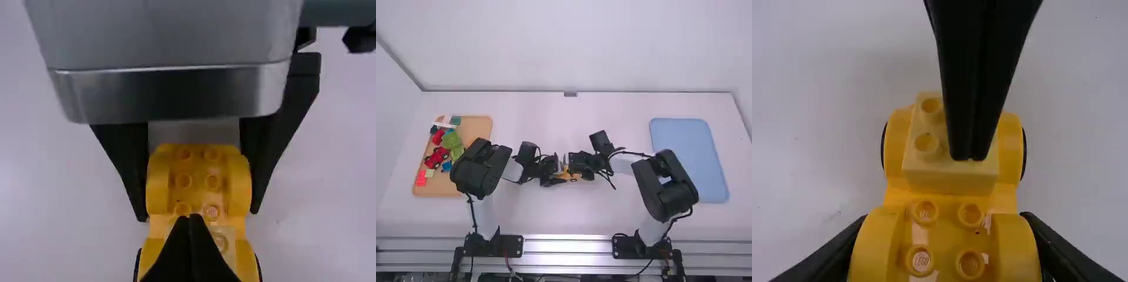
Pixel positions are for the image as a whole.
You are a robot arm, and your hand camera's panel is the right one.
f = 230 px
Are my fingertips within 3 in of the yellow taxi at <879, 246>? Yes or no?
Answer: Yes.
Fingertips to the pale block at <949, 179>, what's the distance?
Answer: 2.7 cm.
